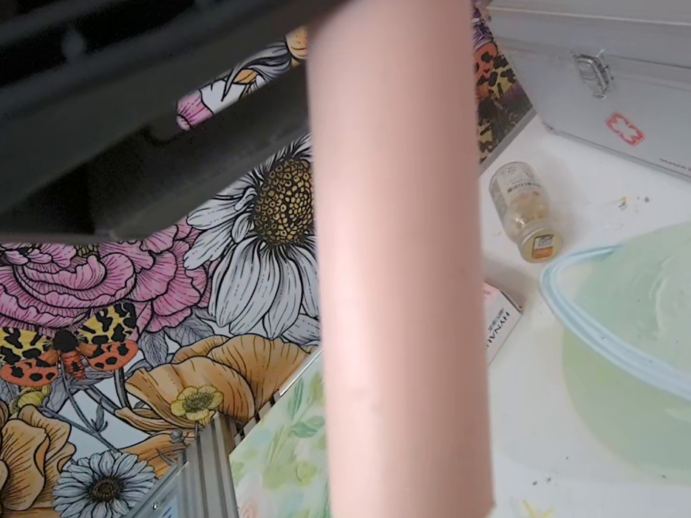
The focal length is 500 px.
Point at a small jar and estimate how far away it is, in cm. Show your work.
Position in the image: (519, 195)
Opposite edges: (506, 164), (544, 260)
Apparent size = sqrt((544 - 506)^2 + (260 - 164)^2) = 103 px
Actual size: about 9.6 cm
Depth = focal length * actual size / apparent size = 500 * 9.6 / 103 = 46.6 cm
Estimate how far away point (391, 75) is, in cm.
6.4
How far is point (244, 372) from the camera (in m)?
0.663
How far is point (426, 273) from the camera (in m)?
0.066
